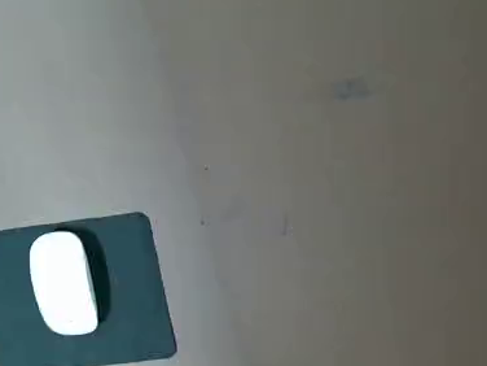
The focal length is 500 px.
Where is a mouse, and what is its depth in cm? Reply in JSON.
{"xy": [62, 284], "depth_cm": 51.6}
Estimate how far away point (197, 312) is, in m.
0.541
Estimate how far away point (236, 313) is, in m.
0.541
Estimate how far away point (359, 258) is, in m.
0.526
